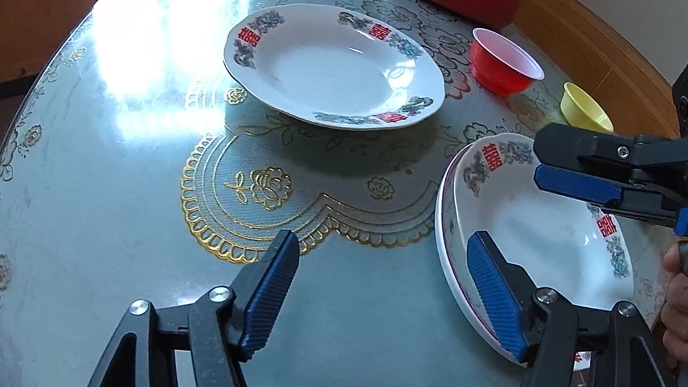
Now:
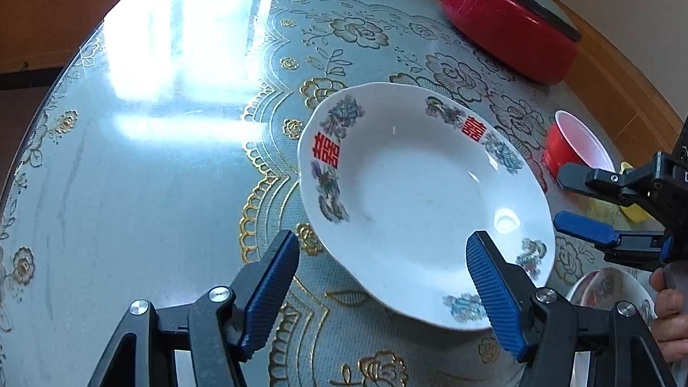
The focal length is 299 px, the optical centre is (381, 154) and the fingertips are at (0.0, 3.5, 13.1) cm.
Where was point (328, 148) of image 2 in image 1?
[250, 35]
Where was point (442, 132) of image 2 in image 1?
[352, 36]
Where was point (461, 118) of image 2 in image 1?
[369, 25]
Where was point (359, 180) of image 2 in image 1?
[274, 60]
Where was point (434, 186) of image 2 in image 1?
[341, 69]
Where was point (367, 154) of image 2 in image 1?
[285, 47]
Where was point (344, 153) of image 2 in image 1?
[263, 42]
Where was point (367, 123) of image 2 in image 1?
[286, 27]
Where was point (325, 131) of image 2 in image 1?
[250, 27]
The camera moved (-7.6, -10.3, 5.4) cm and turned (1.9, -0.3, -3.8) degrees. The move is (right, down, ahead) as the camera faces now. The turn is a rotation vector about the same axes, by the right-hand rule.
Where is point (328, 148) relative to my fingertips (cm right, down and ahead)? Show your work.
Same point in image 1: (250, 35)
Lens distortion: too large to triangulate
Depth ≈ 18.9 cm
Right of the camera = (x − centre x) × depth / focal length = (328 − 381) × 18.9 / 299 = -3.4 cm
Down from the camera = (y − centre y) × depth / focal length = (148 − 154) × 18.9 / 299 = -0.4 cm
From the fingertips = (right, down, depth) − fingertips = (-3.4, -0.4, 18.9) − (0.0, 3.5, 13.1) = (-3.4, -3.9, 5.8) cm
Between the fingers? no
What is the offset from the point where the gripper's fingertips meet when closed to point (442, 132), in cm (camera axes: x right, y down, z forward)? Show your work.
Same point in image 1: (352, 36)
Lens distortion: too large to triangulate
Depth ≈ 26.1 cm
Right of the camera = (x − centre x) × depth / focal length = (442 − 381) × 26.1 / 299 = 5.3 cm
Down from the camera = (y − centre y) × depth / focal length = (132 − 154) × 26.1 / 299 = -1.9 cm
From the fingertips = (right, down, depth) − fingertips = (5.3, -1.9, 26.1) − (0.0, 3.5, 13.1) = (5.3, -5.4, 13.0) cm
Between the fingers? no
